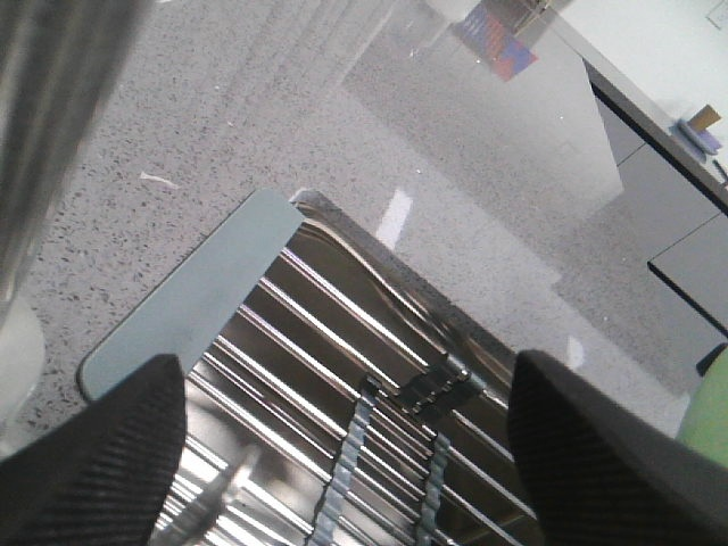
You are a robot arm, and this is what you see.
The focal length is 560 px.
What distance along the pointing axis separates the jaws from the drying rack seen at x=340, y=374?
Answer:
244 mm
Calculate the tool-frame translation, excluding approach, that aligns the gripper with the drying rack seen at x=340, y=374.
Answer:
Left 4 mm and down 160 mm
